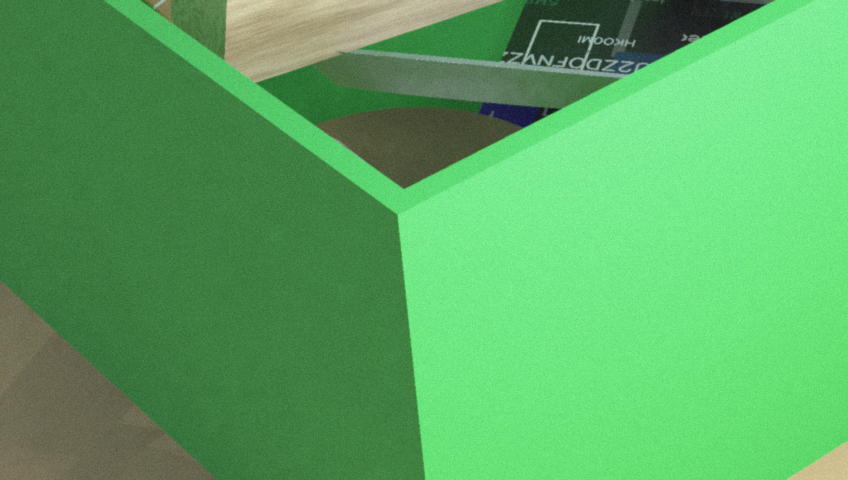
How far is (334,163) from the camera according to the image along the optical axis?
82.7 cm

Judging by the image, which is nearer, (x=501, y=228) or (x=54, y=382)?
(x=501, y=228)

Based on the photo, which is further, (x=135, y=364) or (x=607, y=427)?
(x=135, y=364)

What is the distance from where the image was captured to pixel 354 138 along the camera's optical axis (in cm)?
115.0

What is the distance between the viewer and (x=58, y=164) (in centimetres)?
103.1

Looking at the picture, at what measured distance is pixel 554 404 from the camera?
896 mm

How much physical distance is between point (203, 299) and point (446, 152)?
0.699 ft

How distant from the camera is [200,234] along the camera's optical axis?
37.03 inches

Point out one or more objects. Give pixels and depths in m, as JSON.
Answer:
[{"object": "plate", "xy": [463, 78], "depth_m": 1.055}]

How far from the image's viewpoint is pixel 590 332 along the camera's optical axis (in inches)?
35.03

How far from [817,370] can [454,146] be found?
0.756ft

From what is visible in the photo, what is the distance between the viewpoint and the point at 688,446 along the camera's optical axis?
95.8 centimetres

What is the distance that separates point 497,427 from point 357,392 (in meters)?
0.051

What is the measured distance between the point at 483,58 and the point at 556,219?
0.426 m

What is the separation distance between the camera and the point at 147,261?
3.269 feet

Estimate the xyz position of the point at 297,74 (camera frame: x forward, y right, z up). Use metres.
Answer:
(1.269, -0.064, 0.083)

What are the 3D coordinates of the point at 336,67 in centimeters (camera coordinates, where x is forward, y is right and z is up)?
(108.8, -3.8, 7.4)

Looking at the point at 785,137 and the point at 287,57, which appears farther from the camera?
the point at 287,57
